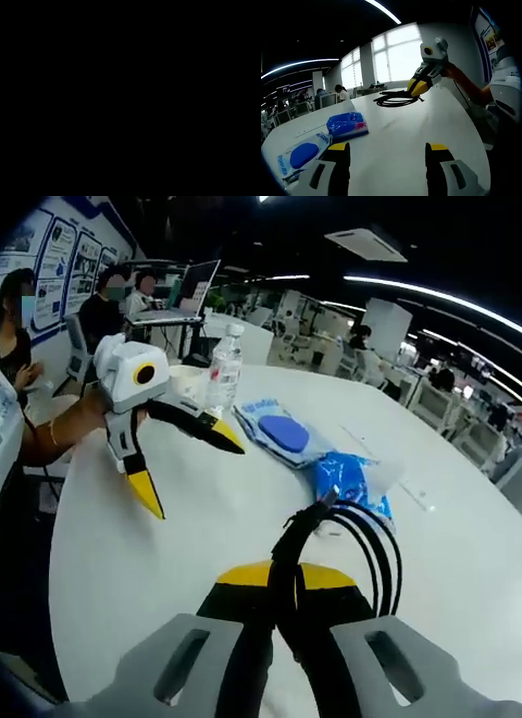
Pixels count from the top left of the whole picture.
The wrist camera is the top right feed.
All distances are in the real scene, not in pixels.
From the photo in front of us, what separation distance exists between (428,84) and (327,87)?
693.7 cm

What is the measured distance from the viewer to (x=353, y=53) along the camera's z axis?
3.37m

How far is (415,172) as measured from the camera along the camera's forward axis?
0.10 meters

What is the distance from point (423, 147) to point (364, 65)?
3.49 meters

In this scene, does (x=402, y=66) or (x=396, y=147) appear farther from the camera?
(x=402, y=66)

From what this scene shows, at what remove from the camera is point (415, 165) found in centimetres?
11.6

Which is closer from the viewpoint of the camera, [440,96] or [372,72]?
[440,96]

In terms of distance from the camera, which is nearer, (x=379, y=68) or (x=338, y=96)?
(x=338, y=96)

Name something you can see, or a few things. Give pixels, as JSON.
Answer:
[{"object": "cable", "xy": [395, 99]}, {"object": "blue oval lid", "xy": [301, 153]}]

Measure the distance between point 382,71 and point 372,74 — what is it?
1.251 ft

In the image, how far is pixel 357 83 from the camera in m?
3.57

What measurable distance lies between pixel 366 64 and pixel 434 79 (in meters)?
3.31

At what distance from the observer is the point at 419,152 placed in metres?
0.15

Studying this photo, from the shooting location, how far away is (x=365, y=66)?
305.1 centimetres

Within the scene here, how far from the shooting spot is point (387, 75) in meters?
2.66

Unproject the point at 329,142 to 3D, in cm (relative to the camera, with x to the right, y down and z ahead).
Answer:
(-15.9, 10.5, 16.7)

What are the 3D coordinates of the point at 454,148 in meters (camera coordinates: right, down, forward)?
(0.133, 0.095, 0.123)

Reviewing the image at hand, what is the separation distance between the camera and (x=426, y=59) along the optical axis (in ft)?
0.73
